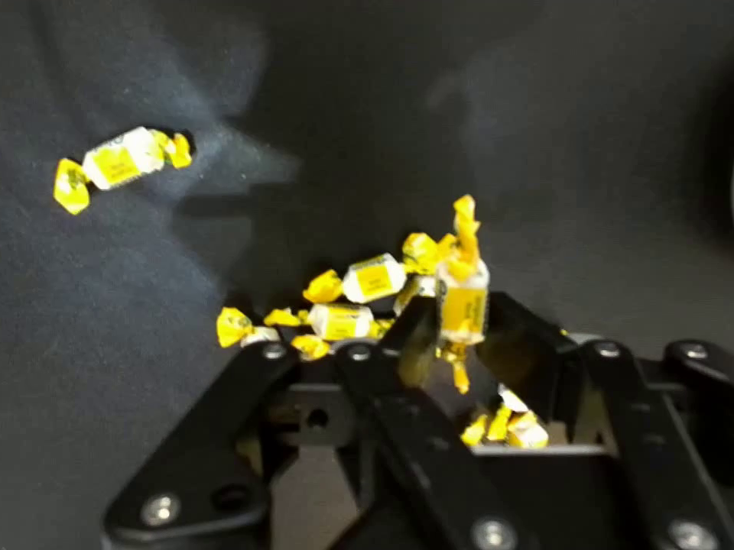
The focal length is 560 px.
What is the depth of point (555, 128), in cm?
22.8
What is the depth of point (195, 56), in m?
0.201
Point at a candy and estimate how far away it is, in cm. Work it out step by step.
Location: (133, 155)
Edge pixels: (53, 193), (184, 136)
Apparent size = sqrt((184 - 53)**2 + (193 - 136)**2) = 143 px
Physical size ~ 5.1 cm
Depth = focal length * physical size / apparent size = 560 * 5.1 / 143 = 20.0 cm
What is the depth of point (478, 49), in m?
0.213
